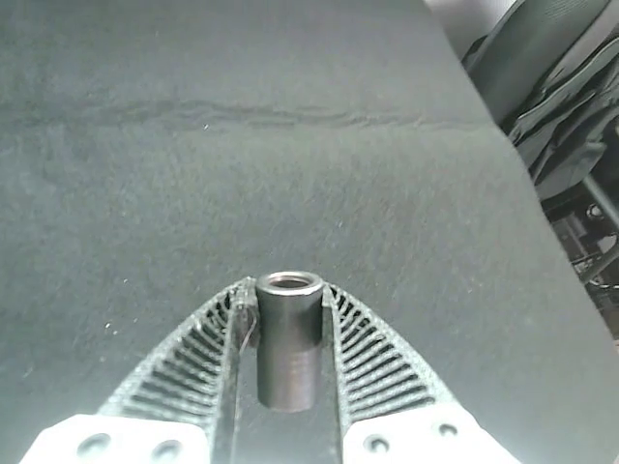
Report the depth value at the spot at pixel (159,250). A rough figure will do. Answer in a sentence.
Along the camera's viewing axis, the spot at pixel (159,250) is 200 mm out.
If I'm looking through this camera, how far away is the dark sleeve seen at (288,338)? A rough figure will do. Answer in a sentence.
The dark sleeve seen at (288,338) is at a depth of 125 mm.
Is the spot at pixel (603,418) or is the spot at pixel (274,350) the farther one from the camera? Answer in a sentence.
Of the pair the spot at pixel (603,418) and the spot at pixel (274,350), the one farther out is the spot at pixel (603,418).
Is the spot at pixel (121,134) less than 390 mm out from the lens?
yes
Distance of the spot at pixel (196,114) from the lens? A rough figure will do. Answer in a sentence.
The camera sees the spot at pixel (196,114) at a depth of 245 mm.
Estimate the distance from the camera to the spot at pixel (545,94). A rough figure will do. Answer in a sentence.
Relative to the camera, the spot at pixel (545,94) sits at a depth of 646 mm.
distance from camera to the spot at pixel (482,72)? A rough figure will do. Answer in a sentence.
From the lens, the spot at pixel (482,72) is about 574 mm away.
